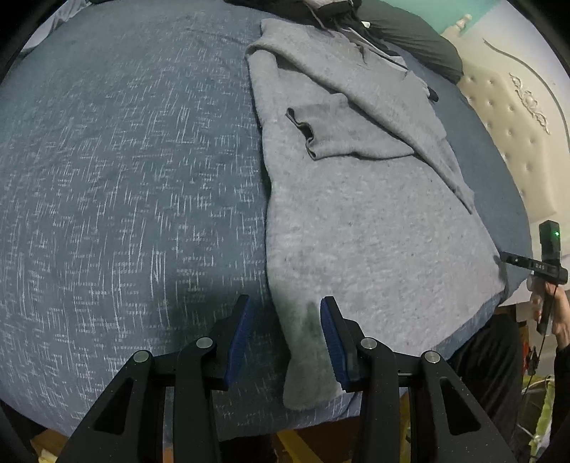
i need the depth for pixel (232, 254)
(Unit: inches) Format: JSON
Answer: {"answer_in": 5.7}
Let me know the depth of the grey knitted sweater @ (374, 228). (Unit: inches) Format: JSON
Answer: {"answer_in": 7.6}
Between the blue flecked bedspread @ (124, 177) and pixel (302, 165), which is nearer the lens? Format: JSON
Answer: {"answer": "blue flecked bedspread @ (124, 177)"}
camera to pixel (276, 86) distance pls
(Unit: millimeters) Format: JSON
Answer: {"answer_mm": 198}
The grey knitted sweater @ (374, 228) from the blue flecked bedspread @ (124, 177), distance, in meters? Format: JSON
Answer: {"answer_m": 0.218}
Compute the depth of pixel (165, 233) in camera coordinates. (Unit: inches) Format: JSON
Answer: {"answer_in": 5.2}
